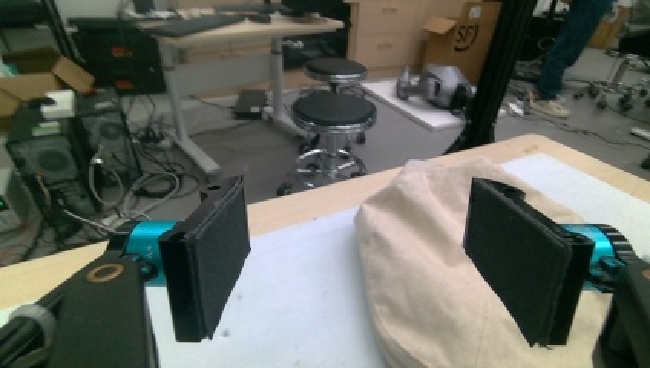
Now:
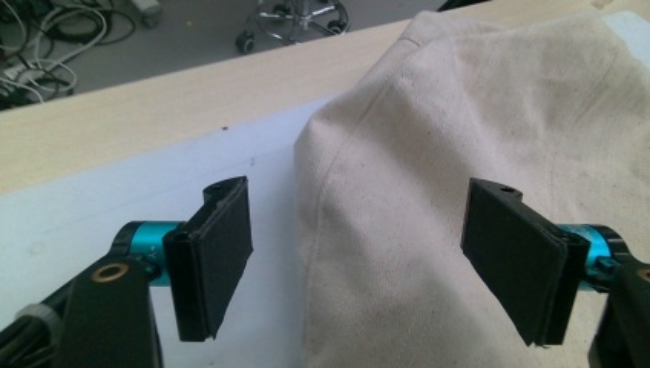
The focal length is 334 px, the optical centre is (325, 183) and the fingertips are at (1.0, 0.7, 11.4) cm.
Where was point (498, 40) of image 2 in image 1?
[442, 169]
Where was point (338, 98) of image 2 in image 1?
[371, 195]
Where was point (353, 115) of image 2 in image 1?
[380, 201]
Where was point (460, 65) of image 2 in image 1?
[427, 180]
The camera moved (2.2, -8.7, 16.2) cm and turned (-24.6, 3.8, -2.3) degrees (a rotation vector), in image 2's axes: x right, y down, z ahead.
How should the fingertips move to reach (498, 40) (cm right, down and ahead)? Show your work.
Same point in image 1: (442, 169)
Lens distortion: small
Without the rotation = (442, 169) rotated by (24.6, -3.8, 2.3) degrees = (433, 20)
Shift in x = 433 - 498 = -65 px
Pixels from centre = 433 - 325 = 108 px
Depth = (focal length * move right - pixels from centre * move ahead) / shift = (334 * 2.2 - 108 * 16.2) / (-65) = (734.8 - 1749.6) / (-65) = -1014.8 / (-65) = 15.6 cm
Right of the camera: about 8.2 cm
Down from the camera: about -6.8 cm
Offset = (right, down, depth) - fingertips = (8.2, -6.8, 15.6) - (1.0, 0.7, 11.4) = (7.2, -7.5, 4.2) cm
Between the fingers? no
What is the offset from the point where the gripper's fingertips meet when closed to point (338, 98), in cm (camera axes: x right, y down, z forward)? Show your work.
Same point in image 1: (371, 195)
Lens distortion: small
Without the rotation = (371, 195) rotated by (24.6, -3.8, 2.3) degrees = (354, 46)
Shift in y = 46 - 98 = -52 px
Pixels from centre = 46 - 183 = -137 px
Depth = (focal length * move down - pixels from centre * move ahead) / shift = (334 * (-8.7) - (-137) * 16.2) / (-52) = (-2905.8 - (-2219.4)) / (-52) = -686.4 / (-52) = 13.2 cm
Right of the camera = (x - centre x) * depth / focal length = (338 - 325) * 13.2 / 334 = 0.5 cm
Down from the camera = (y - centre y) * depth / focal length = (98 - 183) * 13.2 / 334 = -3.4 cm
Offset = (right, down, depth) - fingertips = (0.5, -3.4, 13.2) - (1.0, 0.7, 11.4) = (-0.5, -4.1, 1.8) cm
Between the fingers? no
